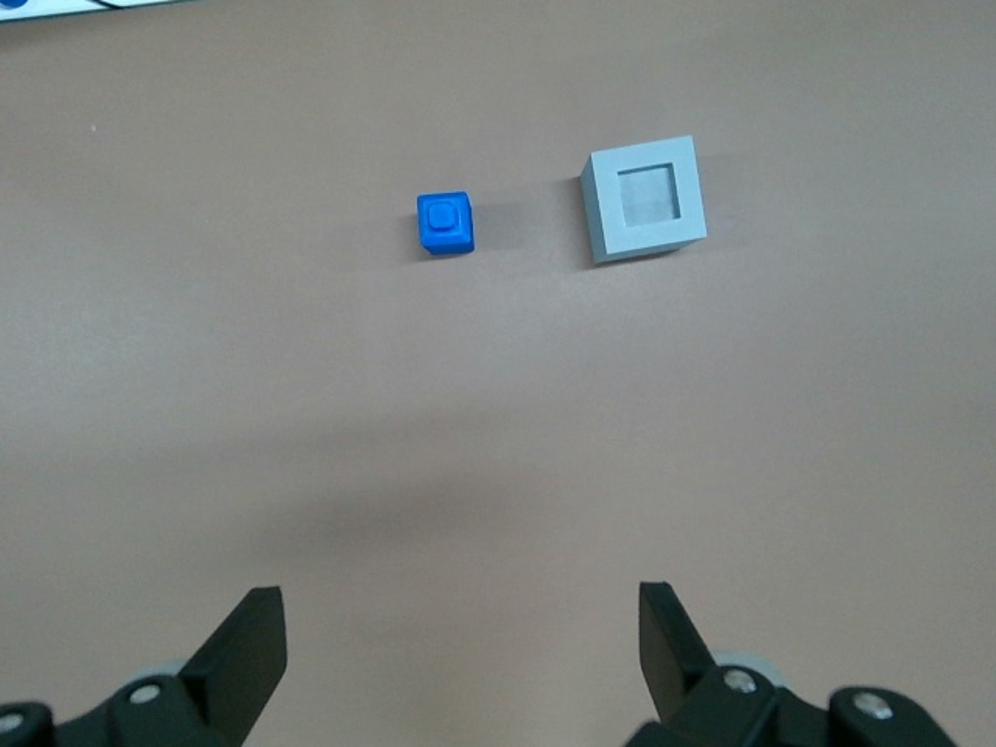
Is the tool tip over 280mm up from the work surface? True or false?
true
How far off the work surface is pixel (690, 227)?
69mm
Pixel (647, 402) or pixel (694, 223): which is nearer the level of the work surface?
pixel (647, 402)
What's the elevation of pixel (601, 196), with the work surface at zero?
68mm
